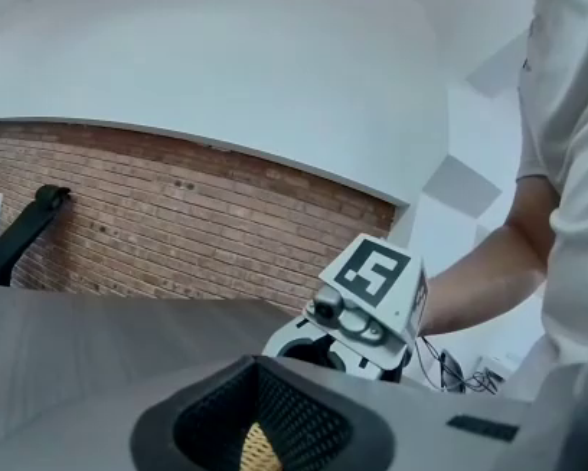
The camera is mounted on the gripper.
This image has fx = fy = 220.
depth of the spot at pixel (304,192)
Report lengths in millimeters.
1155 millimetres.
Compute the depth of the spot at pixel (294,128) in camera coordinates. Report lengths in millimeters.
998 millimetres.
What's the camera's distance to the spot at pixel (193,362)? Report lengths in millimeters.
400 millimetres.
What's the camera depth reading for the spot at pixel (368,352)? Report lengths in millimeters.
174 millimetres.
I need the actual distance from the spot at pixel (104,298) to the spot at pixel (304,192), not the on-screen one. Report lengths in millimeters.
1004 millimetres.
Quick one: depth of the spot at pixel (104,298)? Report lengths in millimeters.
478 millimetres.
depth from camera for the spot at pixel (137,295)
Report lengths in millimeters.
1016 millimetres.
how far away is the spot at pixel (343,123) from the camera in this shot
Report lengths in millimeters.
1034 millimetres.
